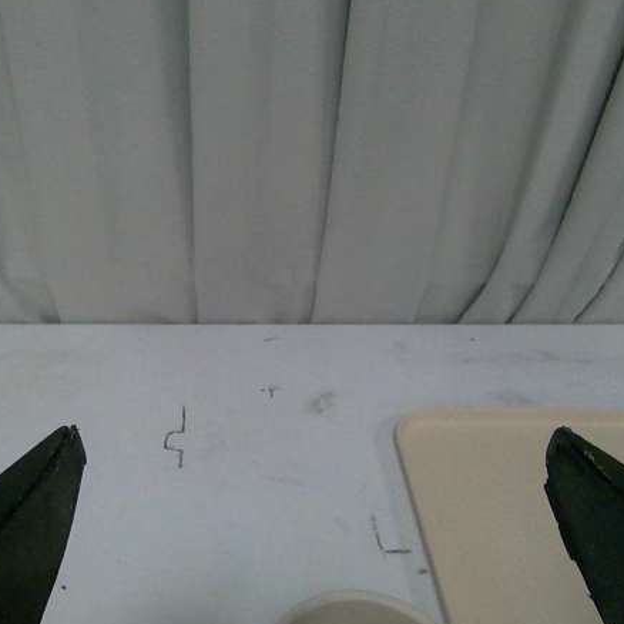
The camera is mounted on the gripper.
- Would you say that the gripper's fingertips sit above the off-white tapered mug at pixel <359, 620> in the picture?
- yes
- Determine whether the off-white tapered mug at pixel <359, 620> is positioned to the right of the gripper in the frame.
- yes
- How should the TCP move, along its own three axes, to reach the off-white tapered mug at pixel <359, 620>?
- right 4.0 centimetres, down 17.9 centimetres, forward 7.4 centimetres
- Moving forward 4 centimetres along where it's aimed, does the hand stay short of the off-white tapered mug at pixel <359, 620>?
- yes
